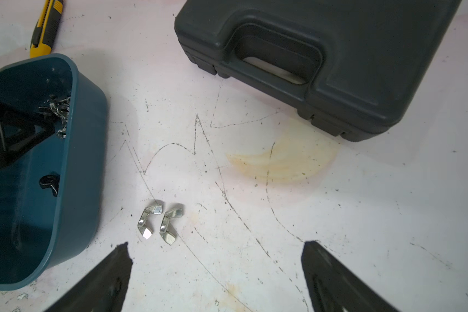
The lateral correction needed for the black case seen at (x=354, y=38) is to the right.
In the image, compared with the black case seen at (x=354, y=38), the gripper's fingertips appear lower.
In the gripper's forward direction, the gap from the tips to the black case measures 0.116 m.
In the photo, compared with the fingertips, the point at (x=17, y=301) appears lower.
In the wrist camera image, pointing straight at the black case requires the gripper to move up.
